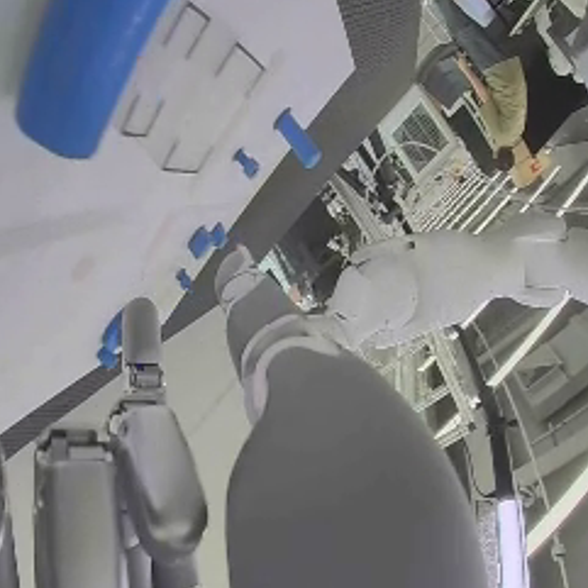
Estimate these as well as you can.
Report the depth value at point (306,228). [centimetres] Approximately 187 centimeters.
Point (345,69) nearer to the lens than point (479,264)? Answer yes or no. Yes.
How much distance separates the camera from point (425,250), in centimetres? Approximately 45 centimeters.
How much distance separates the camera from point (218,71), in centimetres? Approximately 15 centimeters.
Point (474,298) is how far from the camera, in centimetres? Approximately 46 centimeters.
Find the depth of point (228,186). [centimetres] Approximately 31 centimeters.
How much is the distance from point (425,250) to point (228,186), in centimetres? Approximately 28 centimeters.
